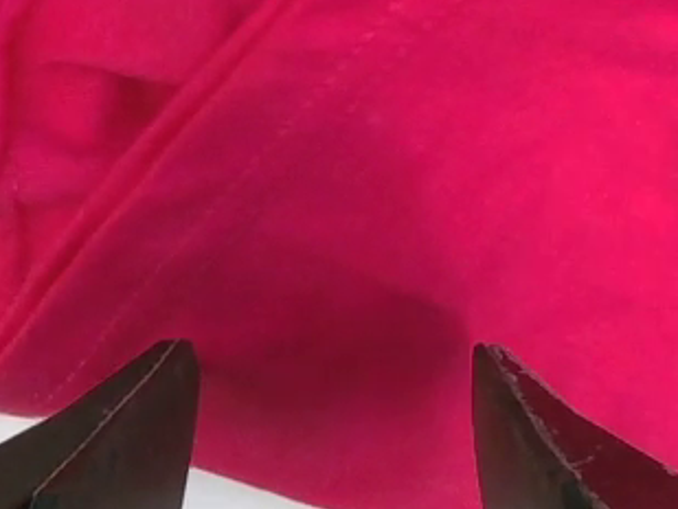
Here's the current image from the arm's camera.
Depth of pixel (132, 273) from the viewer? (Unit: mm) A rough figure will do.
147
Depth of pixel (187, 233) from the viewer? (Unit: mm) A rough figure will do.
147
Depth of pixel (431, 413) from the viewer? (Unit: mm) A rough figure will do.
172
Depth of pixel (613, 507) from the viewer? (Unit: mm) A rough figure will do.
80
Depth of pixel (345, 77) from the viewer? (Unit: mm) A rough figure will do.
142
